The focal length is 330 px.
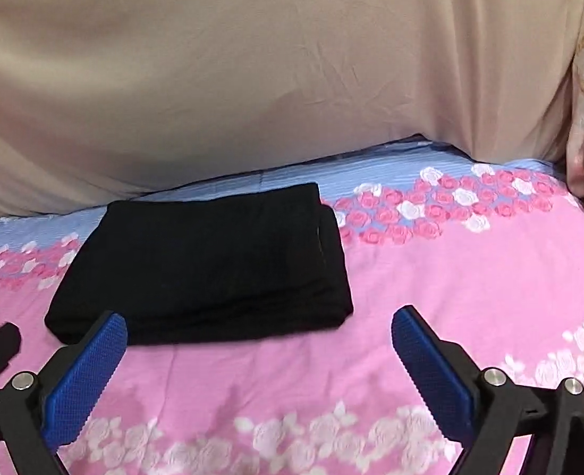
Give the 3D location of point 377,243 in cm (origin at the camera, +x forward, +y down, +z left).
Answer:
(36.2, 0.8, -9.7)

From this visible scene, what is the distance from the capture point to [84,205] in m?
0.520

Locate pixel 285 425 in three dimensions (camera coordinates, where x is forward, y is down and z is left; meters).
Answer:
(0.209, 0.136, 0.001)

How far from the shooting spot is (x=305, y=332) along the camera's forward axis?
0.914ft

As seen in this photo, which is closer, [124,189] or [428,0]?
[428,0]

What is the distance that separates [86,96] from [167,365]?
334 mm

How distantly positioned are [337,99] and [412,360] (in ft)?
1.168

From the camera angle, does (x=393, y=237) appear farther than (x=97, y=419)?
Yes

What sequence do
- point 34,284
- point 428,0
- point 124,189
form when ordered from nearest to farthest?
point 428,0 → point 34,284 → point 124,189

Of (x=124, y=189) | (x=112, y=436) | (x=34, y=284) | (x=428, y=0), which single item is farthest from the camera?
(x=124, y=189)

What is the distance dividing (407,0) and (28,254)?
70.1cm

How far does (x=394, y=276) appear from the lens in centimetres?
31.9

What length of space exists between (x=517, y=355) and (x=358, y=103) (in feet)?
1.123

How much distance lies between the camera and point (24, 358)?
0.261 metres

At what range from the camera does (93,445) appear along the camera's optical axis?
0.630ft

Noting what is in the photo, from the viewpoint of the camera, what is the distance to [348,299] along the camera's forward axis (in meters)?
0.276

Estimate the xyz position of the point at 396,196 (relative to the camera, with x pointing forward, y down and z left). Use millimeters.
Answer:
(422, -53, -142)

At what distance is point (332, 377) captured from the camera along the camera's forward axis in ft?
0.785

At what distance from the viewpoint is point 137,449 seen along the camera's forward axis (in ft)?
0.633

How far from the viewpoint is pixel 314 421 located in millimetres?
211

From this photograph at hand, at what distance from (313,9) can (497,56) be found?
0.870ft

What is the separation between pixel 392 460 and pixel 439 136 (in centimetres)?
45.0

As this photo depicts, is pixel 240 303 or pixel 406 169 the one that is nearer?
pixel 240 303
